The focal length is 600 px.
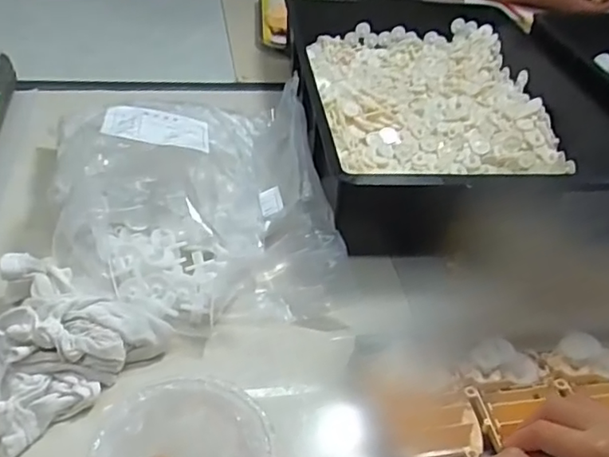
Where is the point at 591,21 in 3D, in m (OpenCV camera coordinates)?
(0.479, -0.345, 1.014)

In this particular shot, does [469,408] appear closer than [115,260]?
Yes

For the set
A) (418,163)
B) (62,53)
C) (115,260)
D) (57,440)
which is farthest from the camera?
(62,53)

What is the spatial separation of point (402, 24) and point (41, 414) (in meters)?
0.765

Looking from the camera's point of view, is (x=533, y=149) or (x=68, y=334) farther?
(x=533, y=149)

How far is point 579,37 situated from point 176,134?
2.461 ft

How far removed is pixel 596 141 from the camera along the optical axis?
70.1 centimetres

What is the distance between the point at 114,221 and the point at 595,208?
0.535 m

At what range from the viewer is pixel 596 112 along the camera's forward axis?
27.95 inches

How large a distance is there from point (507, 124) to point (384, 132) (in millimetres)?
170

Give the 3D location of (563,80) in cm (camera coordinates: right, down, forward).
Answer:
(33.3, -18.9, 77.8)

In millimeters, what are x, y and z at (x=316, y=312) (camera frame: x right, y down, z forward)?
(11, 76, 542)

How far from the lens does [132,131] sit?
568mm

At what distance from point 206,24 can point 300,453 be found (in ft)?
2.727

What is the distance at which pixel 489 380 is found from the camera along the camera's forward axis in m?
0.450

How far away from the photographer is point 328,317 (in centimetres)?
54.5

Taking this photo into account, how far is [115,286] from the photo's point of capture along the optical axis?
51.9 centimetres

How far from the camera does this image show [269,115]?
758 millimetres

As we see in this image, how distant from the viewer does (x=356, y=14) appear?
3.102 feet

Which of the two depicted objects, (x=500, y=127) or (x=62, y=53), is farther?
(x=62, y=53)

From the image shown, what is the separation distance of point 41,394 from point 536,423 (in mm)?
344

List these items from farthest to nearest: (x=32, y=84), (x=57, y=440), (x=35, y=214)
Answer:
(x=32, y=84) > (x=35, y=214) > (x=57, y=440)

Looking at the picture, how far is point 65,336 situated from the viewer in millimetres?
448
